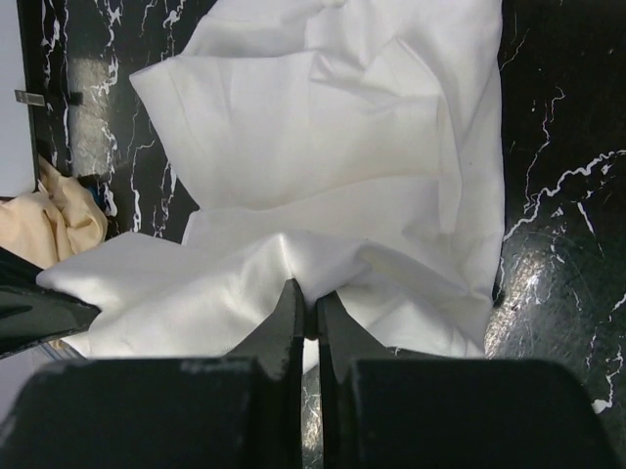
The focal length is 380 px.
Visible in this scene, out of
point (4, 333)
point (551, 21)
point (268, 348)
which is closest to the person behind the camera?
point (268, 348)

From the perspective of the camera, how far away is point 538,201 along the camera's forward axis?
0.681ft

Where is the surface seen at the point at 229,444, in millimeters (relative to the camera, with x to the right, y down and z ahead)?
(-7, 17, 30)

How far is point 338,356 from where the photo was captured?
77mm

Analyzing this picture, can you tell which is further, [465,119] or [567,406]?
[465,119]

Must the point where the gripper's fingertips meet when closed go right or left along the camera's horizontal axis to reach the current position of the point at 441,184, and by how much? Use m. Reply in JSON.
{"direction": "right", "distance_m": 0.072}

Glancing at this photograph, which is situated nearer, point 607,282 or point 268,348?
point 268,348

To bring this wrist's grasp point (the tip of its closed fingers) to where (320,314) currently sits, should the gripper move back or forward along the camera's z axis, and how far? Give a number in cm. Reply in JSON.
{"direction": "back", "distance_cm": 4.3}

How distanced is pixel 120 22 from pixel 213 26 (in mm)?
142

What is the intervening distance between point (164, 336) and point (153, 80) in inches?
8.50

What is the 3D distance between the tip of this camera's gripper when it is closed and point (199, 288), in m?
0.06

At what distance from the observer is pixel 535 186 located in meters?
0.21

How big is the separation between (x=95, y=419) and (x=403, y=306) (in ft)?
0.47

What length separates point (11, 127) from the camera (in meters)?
0.45

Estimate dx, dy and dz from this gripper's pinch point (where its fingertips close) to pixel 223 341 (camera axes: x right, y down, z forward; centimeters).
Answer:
(-4.1, 2.8, 2.8)

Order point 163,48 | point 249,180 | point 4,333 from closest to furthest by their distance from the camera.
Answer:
point 4,333, point 249,180, point 163,48

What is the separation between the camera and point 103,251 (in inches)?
8.80

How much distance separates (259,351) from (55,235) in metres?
0.50

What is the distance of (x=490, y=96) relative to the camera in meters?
0.20

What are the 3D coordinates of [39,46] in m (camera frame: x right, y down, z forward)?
(-0.322, -0.223, 0.440)

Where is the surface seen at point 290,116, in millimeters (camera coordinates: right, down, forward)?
(-18, -81, 255)

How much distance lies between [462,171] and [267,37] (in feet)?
0.52

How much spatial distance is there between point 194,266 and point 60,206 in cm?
36.8

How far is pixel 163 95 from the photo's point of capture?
0.981ft

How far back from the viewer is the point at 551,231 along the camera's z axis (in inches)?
8.19

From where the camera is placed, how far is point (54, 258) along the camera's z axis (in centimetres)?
47.3
